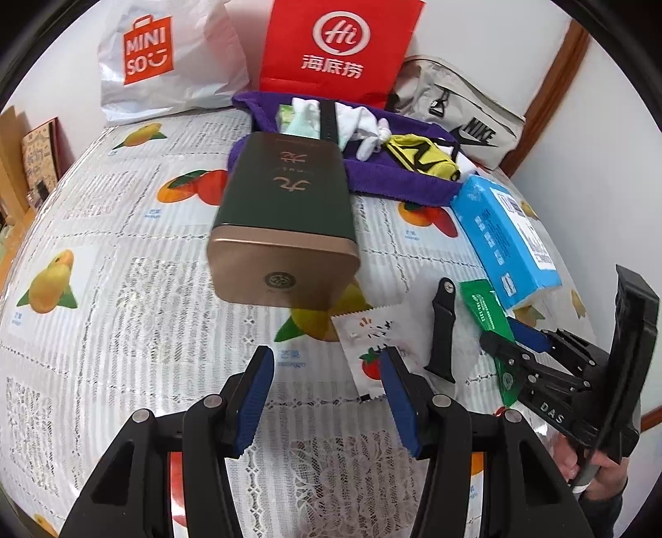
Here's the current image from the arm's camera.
From where this photo was taken, how far away is the white tomato sachet @ (x=372, y=344)? Answer in a sentence.
Answer:
The white tomato sachet @ (x=372, y=344) is at a depth of 16.9 centimeters.
the purple cloth bin @ (x=397, y=182) further from lens than the Nike pouch @ (x=459, y=120)
(Y/N)
Answer:
N
From where this photo was taken, how far away is the yellow cloth @ (x=422, y=155)? Answer in a sentence.
Answer:
The camera depth at the yellow cloth @ (x=422, y=155) is 28.9 centimeters.
From the camera's point of view, which is nearer: the spot at pixel (x=265, y=102) or the dark green tin @ (x=286, y=215)? Answer in a sentence.
Answer:
Of the two, the spot at pixel (x=265, y=102) and the dark green tin @ (x=286, y=215), the one nearest the camera is the dark green tin @ (x=286, y=215).
